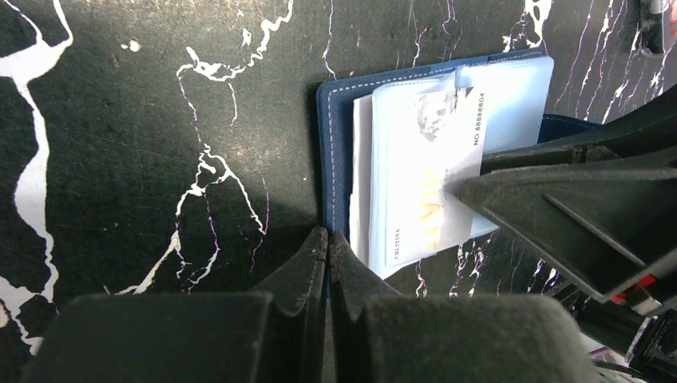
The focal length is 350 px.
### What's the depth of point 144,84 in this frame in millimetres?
96

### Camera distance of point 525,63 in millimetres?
173

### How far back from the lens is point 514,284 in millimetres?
295

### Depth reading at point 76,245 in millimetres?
99

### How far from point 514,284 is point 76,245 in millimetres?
309

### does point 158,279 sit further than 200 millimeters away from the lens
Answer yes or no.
no

